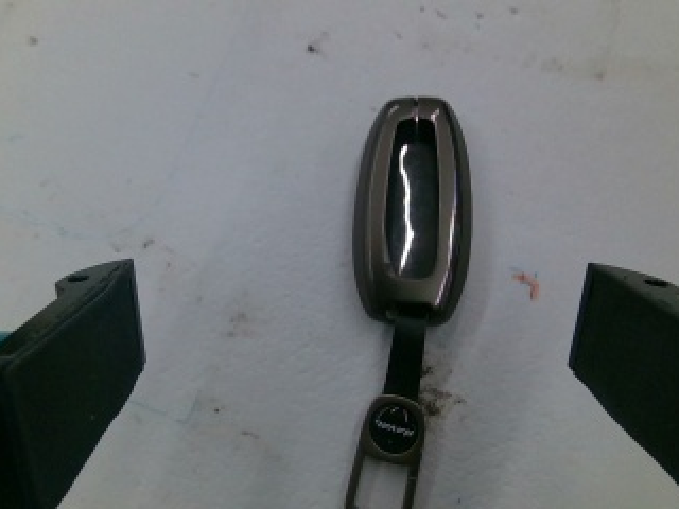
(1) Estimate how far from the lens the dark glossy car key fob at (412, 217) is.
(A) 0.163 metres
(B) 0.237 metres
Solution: A
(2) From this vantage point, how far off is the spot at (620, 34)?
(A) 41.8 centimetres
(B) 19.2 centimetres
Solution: B
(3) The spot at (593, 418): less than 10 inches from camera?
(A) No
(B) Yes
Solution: B
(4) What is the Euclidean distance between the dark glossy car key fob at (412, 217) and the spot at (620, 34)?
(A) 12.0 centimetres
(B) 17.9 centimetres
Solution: A
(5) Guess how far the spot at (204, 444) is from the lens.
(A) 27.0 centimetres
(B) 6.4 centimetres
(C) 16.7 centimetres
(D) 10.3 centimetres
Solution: C
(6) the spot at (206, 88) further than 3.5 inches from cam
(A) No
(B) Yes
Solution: B
